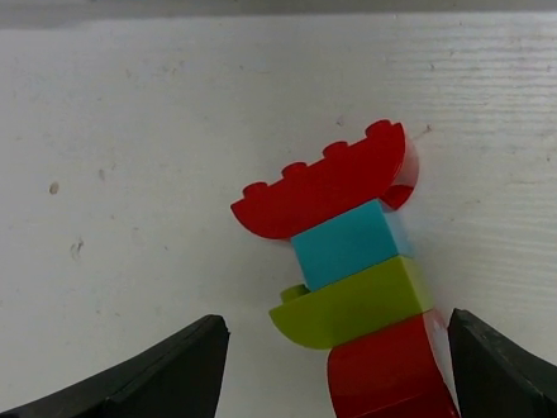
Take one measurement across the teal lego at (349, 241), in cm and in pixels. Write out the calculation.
Real size ≈ 1.9 cm
Edge pixels: (340, 215), (360, 271)
Size in pixels = √((360 - 340)² + (271 - 215)²) = 59 px
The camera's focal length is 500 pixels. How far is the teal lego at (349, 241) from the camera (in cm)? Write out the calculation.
Distance from the camera = focal length · real size / size in pixels = 500 · 1.9 / 59 = 16.1 cm
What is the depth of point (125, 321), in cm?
21.7
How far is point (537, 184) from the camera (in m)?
0.18
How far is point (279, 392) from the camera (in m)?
0.21
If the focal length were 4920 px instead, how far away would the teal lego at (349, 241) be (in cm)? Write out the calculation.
Distance from the camera = focal length · real size / size in pixels = 4920 · 1.9 / 59 = 158.4 cm
